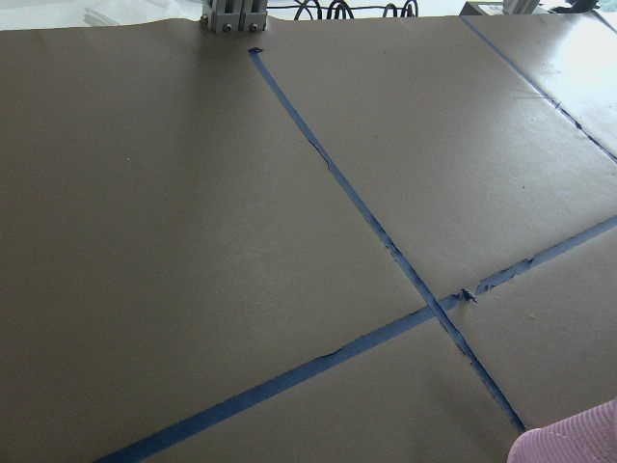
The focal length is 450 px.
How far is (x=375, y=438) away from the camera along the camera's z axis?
28.2 cm

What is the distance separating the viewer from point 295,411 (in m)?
0.278

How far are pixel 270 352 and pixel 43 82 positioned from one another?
308 millimetres

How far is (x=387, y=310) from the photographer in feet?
1.124

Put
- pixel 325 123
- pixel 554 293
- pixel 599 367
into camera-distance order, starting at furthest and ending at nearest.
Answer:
pixel 325 123 → pixel 554 293 → pixel 599 367

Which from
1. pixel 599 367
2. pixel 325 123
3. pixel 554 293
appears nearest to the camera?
pixel 599 367

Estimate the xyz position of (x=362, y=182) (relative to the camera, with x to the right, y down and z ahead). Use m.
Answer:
(0.051, -0.048, 0.422)

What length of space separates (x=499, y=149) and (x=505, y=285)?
0.647 feet

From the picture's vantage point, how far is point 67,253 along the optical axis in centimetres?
30.1

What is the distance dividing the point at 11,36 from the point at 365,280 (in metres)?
0.394

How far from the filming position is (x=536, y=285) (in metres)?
0.400

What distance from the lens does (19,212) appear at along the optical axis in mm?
310

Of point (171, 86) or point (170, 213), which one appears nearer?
point (170, 213)

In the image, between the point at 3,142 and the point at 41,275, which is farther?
the point at 3,142

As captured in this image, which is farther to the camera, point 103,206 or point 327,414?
point 103,206

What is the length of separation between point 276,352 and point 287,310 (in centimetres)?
3.3

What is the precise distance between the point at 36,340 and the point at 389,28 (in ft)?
1.889

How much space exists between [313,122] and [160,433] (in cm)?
31.8

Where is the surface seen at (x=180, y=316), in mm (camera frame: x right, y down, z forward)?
(-85, 55, 296)

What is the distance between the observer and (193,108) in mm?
421

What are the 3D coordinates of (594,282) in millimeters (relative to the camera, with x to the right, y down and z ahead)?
(271, 46, 425)

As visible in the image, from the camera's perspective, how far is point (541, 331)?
1.215 feet

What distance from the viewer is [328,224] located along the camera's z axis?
1.243 feet
